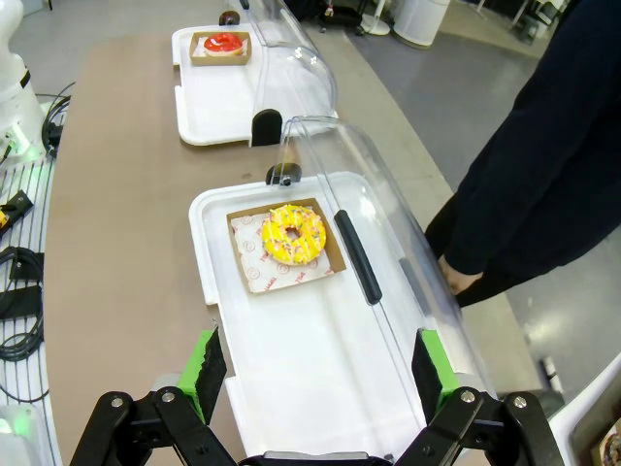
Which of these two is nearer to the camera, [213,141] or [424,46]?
[213,141]

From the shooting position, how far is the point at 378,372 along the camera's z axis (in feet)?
1.480

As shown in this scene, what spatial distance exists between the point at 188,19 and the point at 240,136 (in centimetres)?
249.2

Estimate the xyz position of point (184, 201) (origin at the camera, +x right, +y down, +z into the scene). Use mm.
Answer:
(-202, -62, 535)

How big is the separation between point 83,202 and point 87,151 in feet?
0.396

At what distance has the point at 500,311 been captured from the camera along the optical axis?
1583 mm

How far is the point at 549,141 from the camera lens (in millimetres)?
321

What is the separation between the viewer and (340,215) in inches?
12.96

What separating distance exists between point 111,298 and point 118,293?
14 millimetres

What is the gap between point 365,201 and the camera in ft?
1.303

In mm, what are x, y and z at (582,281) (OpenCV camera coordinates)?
(1834, 277, 1851)

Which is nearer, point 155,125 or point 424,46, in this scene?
point 155,125

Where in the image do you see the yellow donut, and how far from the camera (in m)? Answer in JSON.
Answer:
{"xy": [293, 234], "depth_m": 0.505}

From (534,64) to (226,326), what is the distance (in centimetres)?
518.5

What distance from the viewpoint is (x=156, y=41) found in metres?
0.760

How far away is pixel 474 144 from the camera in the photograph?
2.279 meters

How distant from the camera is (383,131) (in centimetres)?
210.2

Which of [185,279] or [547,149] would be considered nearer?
[547,149]
